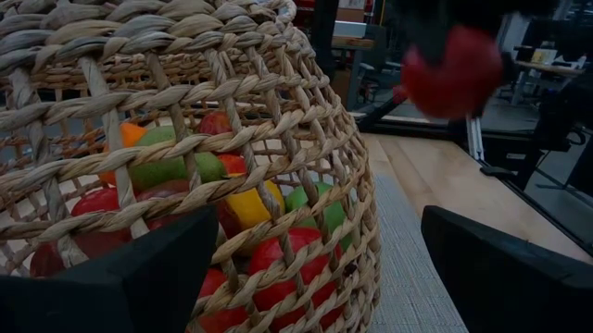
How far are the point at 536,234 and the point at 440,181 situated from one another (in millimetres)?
164

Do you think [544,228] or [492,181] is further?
[492,181]

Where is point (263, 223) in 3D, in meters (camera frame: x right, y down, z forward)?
(-0.018, 0.029, 0.157)

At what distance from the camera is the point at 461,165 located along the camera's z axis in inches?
24.37

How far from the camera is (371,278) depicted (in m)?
0.22

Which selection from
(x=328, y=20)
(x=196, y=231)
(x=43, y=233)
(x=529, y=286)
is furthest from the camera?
(x=328, y=20)

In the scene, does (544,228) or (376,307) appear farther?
(544,228)

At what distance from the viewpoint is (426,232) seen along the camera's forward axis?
106mm

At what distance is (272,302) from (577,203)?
9.180ft

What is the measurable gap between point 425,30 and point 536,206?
383mm

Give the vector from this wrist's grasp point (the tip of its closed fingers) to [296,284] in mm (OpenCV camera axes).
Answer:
(-12, 46, 58)

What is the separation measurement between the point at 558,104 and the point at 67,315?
0.88 m

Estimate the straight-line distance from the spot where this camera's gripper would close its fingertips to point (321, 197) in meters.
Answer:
0.07

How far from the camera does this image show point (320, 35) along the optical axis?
2.362 ft

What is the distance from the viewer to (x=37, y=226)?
0.433 feet

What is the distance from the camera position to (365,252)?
21.5cm

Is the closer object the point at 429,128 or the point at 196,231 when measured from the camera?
the point at 196,231

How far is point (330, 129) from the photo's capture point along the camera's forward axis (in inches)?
7.66

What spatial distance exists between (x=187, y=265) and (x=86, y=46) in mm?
115

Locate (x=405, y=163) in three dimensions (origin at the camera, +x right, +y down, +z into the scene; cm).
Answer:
(21.5, -1.0, 60.3)

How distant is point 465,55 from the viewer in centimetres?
27.4

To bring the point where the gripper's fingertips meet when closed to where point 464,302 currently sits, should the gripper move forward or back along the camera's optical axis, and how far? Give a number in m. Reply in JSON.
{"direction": "back", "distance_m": 0.024}

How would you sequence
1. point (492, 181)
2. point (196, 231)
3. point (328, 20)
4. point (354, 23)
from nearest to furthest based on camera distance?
point (196, 231), point (492, 181), point (328, 20), point (354, 23)

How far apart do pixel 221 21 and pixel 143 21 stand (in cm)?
3.9

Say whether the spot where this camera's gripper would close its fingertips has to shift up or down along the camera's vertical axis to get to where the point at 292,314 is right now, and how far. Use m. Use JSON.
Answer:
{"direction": "down", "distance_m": 0.067}

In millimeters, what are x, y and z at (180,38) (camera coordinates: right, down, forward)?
(-58, -63, 145)

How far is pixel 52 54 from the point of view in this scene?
132mm
